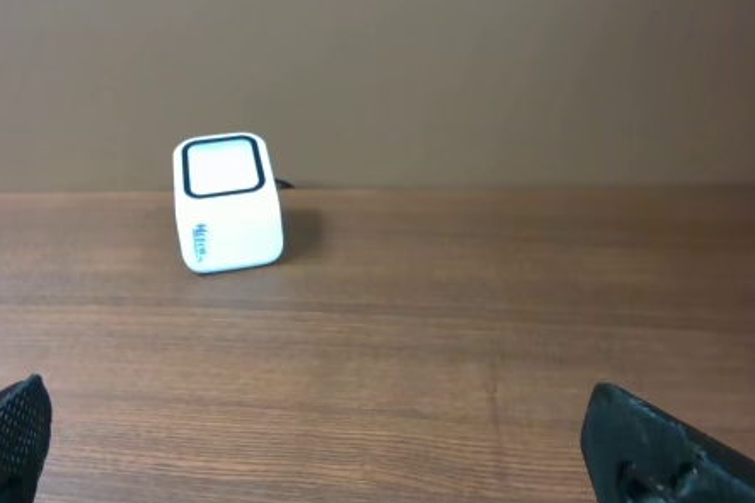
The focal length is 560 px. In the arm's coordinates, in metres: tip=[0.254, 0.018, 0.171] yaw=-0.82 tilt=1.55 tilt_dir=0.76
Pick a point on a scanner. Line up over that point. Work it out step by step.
Scanner: pixel (229, 205)
Where the gripper would land: below the image
Gap right in the image ≈ -0.084 m
Gap up in the image ≈ 0.354 m
Image right, in the arm's axes = (cos(yaw), sin(yaw)) = (cos(-0.82), sin(-0.82)) = (0.682, -0.731)
Image up, in the arm's axes = (-sin(yaw), cos(yaw)) = (0.731, 0.682)
Move = gap right * image right + gap up * image up = -0.084 * (0.682, -0.731) + 0.354 * (0.731, 0.682) = (0.201, 0.303) m
Goal = tip + move = (0.254, 0.018) + (0.201, 0.303) = (0.455, 0.321) m
Length of the move = sqrt(0.201^2 + 0.303^2) = 0.364 m
Lined up already (within 0.02 m)? 0.364 >= 0.02, so no
